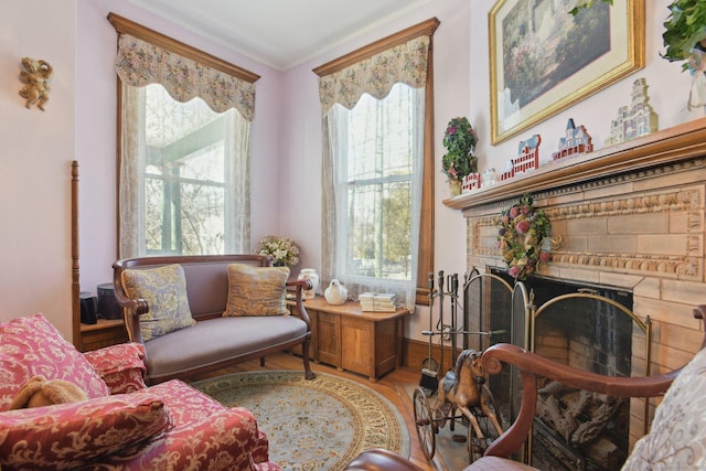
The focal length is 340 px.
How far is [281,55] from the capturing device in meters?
3.71

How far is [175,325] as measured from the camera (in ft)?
7.59

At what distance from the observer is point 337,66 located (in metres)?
3.37

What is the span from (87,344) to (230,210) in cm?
167

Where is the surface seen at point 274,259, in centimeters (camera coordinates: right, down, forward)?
(-83, 26, 356)

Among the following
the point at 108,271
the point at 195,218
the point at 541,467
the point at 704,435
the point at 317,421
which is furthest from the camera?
the point at 195,218

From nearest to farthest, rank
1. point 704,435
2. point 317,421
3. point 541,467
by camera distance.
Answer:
point 704,435 → point 541,467 → point 317,421

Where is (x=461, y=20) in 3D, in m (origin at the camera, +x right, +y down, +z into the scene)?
(0.85, -1.69, 2.65)

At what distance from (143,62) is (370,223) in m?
2.36

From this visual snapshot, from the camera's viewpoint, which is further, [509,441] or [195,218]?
[195,218]

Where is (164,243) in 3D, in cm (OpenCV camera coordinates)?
(-170, 7, 305)

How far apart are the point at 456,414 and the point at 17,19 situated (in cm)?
350

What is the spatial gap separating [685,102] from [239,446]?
65.5 inches

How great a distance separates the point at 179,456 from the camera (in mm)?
803

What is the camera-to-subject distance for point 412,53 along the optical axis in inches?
112

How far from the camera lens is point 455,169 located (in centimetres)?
249

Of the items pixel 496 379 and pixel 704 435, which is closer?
pixel 704 435

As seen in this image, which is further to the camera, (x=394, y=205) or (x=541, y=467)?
(x=394, y=205)

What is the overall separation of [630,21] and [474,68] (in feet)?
4.54

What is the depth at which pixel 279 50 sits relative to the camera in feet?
11.9

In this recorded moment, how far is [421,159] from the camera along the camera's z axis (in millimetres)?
2850

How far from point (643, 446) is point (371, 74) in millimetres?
3078

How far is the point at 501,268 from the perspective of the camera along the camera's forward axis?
2025 mm
